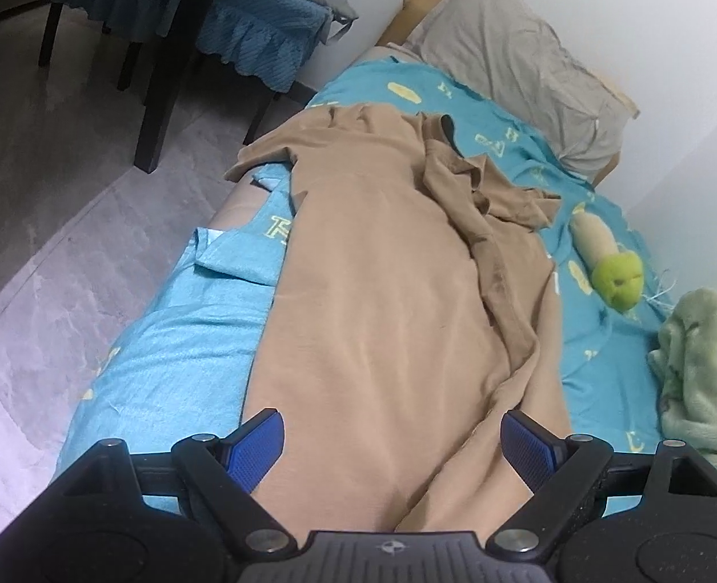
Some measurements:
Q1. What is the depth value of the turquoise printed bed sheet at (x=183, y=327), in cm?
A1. 25.6 cm.

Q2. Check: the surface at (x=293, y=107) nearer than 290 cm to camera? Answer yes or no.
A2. Yes.

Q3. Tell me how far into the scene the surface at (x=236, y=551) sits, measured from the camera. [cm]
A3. 5.8 cm.

